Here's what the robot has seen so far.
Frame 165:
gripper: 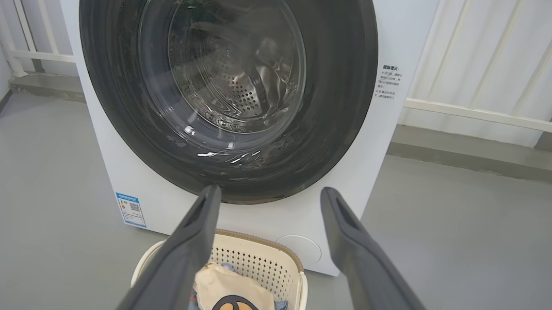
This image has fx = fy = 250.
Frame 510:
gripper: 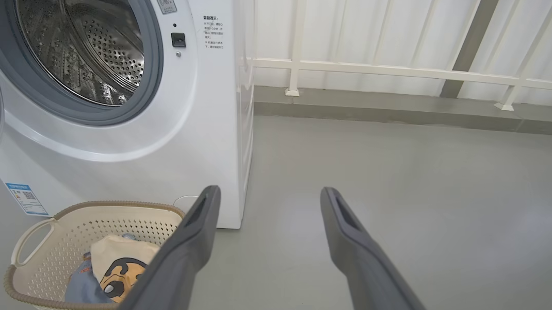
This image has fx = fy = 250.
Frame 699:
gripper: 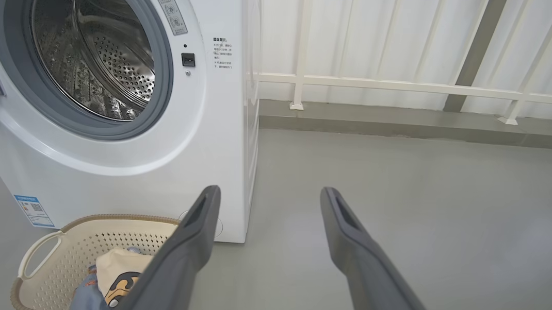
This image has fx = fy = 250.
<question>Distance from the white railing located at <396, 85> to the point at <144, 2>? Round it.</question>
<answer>Roughly 112cm</answer>
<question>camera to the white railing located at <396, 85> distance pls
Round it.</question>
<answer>Roughly 119cm</answer>
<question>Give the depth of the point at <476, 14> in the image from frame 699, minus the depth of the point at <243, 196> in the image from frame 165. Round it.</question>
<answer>64cm</answer>
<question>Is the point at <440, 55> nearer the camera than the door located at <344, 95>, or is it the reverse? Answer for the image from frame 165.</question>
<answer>The door located at <344, 95></answer>
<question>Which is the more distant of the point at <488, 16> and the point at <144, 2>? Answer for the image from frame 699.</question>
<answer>The point at <488, 16></answer>
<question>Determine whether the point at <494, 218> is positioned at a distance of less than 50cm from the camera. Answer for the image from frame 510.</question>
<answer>No</answer>
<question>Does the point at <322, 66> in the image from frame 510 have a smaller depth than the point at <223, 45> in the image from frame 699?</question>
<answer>No</answer>
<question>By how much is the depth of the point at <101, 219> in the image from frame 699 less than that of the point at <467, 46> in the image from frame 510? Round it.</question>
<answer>66cm</answer>
